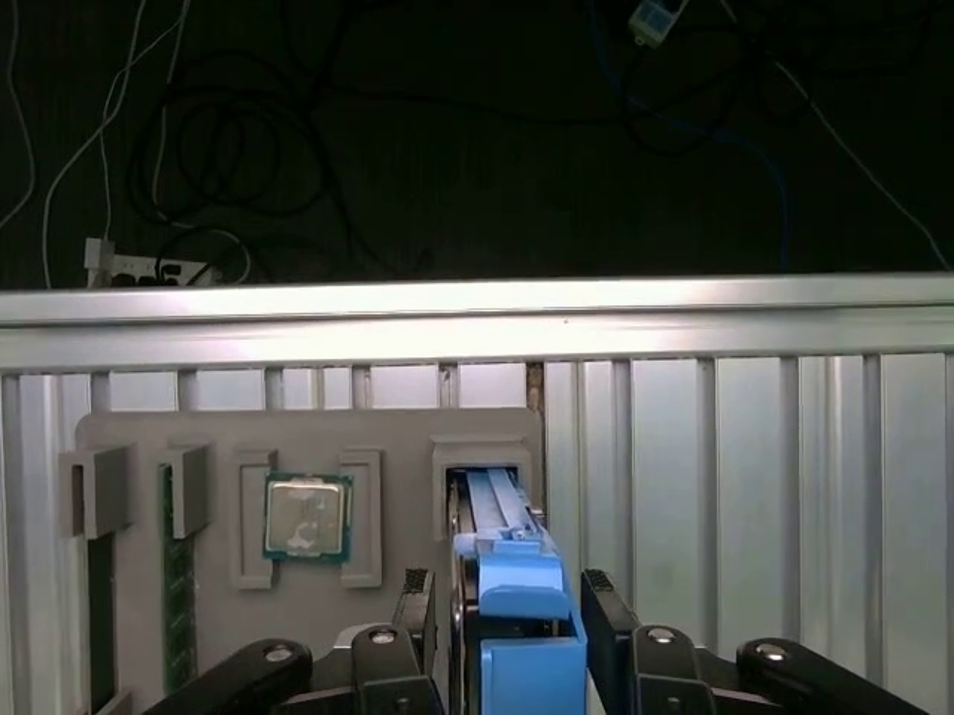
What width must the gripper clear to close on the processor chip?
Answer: 0.036 m
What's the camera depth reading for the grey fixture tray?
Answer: 0.257 m
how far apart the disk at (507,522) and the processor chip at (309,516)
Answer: 0.119 m
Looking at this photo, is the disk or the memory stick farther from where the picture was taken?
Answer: The memory stick
